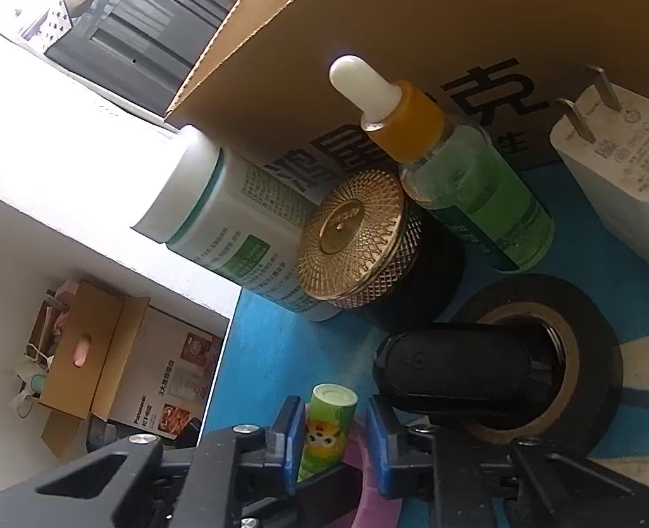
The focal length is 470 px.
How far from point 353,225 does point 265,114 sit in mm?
64

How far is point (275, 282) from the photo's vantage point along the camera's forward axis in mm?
211

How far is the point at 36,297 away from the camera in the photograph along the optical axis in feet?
4.064

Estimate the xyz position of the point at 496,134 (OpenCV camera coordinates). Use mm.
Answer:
(65, -50, 168)

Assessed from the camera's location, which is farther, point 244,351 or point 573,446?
point 244,351

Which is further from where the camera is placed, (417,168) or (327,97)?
(327,97)

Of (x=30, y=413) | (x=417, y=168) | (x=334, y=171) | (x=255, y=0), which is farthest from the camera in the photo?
(x=30, y=413)

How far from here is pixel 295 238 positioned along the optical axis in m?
0.205

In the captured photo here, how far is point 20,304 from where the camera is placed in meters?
1.204

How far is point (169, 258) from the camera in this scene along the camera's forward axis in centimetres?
92.2

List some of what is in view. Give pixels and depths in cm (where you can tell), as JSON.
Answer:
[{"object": "pink lid", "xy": [377, 509]}, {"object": "green tube", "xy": [327, 433], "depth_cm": 12.6}, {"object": "black tape roll", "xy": [599, 351], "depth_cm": 11.3}]

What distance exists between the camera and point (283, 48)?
15.8 centimetres

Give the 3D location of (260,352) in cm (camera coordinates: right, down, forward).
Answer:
(-3.7, 5.1, 26.9)

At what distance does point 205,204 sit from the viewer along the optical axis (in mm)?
182

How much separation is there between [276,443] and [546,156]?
14.6 centimetres

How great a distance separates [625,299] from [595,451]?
48mm

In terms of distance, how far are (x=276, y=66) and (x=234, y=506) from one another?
151 mm

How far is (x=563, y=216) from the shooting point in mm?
158
